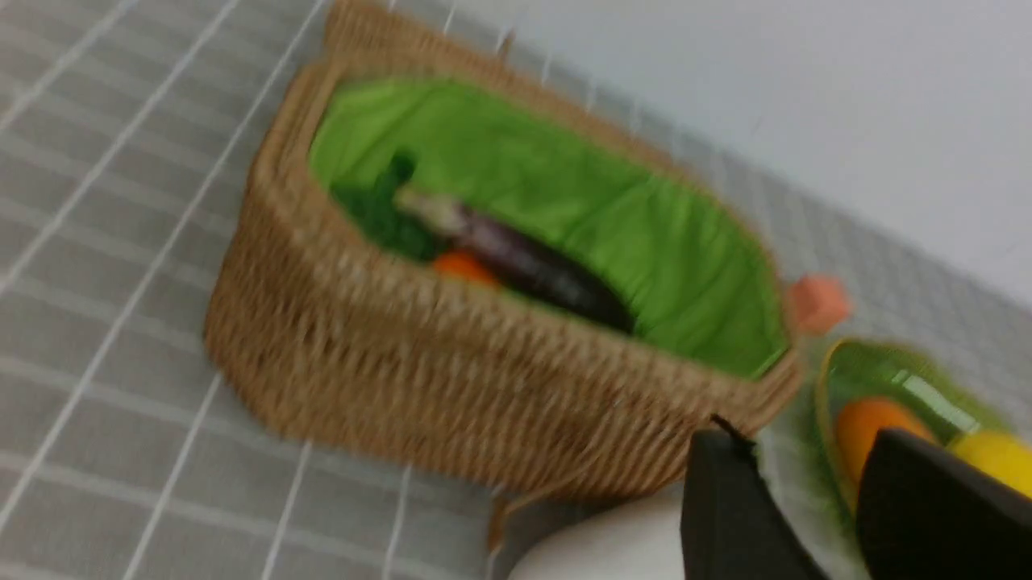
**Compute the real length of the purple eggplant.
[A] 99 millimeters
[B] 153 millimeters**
[B] 153 millimeters

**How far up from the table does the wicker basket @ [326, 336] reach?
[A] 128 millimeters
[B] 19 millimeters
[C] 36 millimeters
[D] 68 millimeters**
[A] 128 millimeters

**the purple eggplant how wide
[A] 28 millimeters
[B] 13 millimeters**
[A] 28 millimeters

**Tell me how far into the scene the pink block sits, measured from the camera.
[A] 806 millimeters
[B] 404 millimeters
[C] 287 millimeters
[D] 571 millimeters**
[D] 571 millimeters

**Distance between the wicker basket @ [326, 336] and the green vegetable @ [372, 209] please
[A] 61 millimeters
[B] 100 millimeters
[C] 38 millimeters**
[B] 100 millimeters

